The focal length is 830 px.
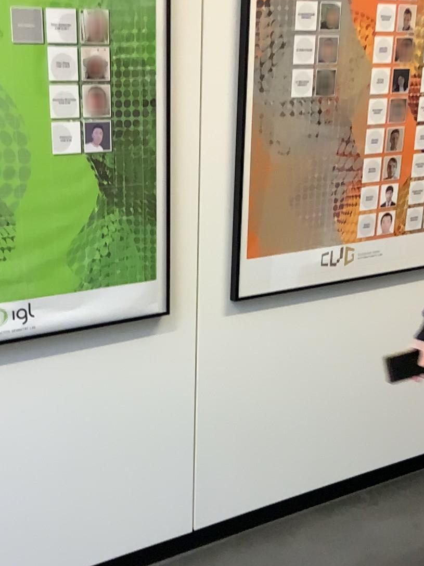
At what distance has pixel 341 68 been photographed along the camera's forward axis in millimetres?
2469

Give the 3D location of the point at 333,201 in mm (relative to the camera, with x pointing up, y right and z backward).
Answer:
(250, 373, -2576)

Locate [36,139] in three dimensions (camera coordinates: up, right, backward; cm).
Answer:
(35, -42, -202)

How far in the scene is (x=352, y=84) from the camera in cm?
251

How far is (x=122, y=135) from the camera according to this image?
2.14 metres

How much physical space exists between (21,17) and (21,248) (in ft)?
1.76

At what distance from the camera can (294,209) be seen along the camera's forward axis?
2.50 meters

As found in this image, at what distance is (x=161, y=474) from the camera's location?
2.51 m

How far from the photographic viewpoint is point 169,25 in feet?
7.04

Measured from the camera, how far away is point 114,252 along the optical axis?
2209mm

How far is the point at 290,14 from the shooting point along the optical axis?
232 centimetres

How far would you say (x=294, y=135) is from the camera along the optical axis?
243cm

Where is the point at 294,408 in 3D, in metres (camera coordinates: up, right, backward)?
(-0.42, 0.27, -2.75)
